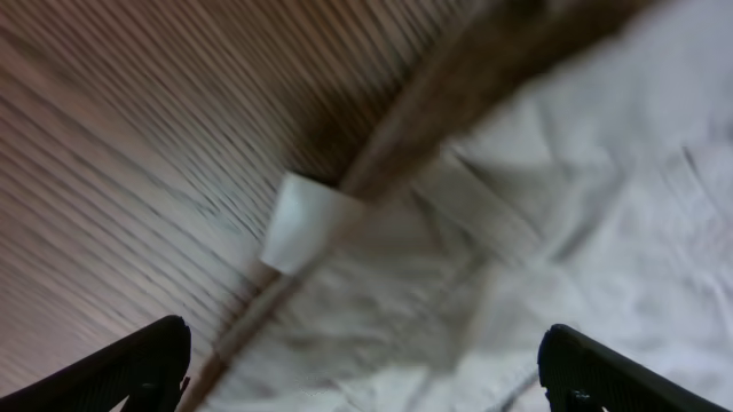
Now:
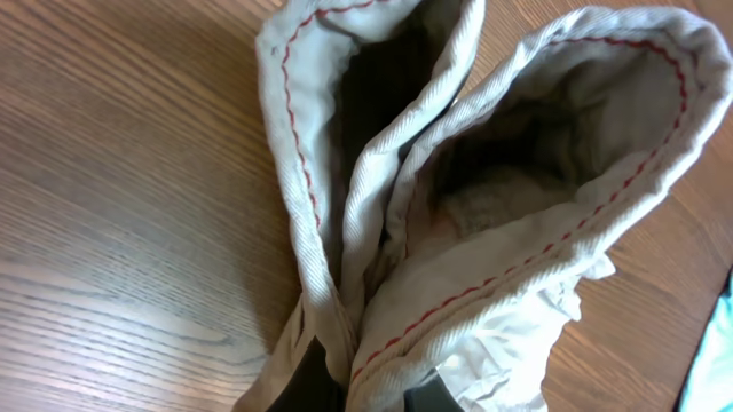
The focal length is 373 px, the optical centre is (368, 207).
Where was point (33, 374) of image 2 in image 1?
[70, 291]
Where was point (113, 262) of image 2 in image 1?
[236, 157]
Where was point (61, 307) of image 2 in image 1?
[132, 203]
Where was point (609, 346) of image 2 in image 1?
out of view
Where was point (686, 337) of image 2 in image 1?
out of view
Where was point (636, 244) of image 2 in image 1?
out of view
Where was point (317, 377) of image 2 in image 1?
on the gripper
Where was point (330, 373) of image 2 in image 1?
on the gripper
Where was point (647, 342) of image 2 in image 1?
out of view
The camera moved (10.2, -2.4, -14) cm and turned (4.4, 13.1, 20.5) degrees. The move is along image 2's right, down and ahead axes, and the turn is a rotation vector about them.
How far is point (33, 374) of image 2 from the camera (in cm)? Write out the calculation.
Match in image 1: (70, 291)
Lens distortion: small
With the camera's turn undone = (70, 291) rotated by (-4.4, -13.1, -20.5) degrees = (-44, 493)
Disparity in y = 493 - 374 = 119 px
Pixels from centre = 493 - 207 = 286 px
Depth = (focal length * move down - pixels from centre * move ahead) / disparity = (373 * (-2.4) - 286 * (-14)) / 119 = (-895.2 - (-4004)) / 119 = 3108.8 / 119 = 26.1 cm
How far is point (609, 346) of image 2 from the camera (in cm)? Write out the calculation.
Match in image 1: out of view, so can't triangulate
Depth by eye ≈ 50.9 cm
